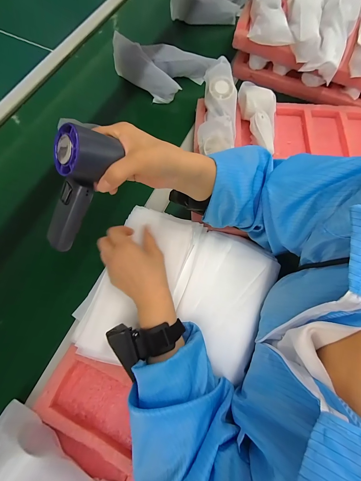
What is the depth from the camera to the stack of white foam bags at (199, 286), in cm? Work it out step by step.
Edges: (72, 314), (245, 372)
Actual size across the view ~ 30.2 cm
Size in pixels = sqrt((245 - 72)**2 + (372 - 314)**2) = 182 px
Focal length ~ 230 px
Distance from the camera = focal length * actual size / size in pixels = 230 * 30.2 / 182 = 38.2 cm
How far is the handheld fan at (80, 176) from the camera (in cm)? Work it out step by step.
Edges: (115, 138), (51, 246)
Actual size across the view ~ 14.3 cm
Size in pixels = sqrt((115 - 51)**2 + (246 - 138)**2) = 126 px
Distance from the camera = focal length * actual size / size in pixels = 230 * 14.3 / 126 = 26.1 cm
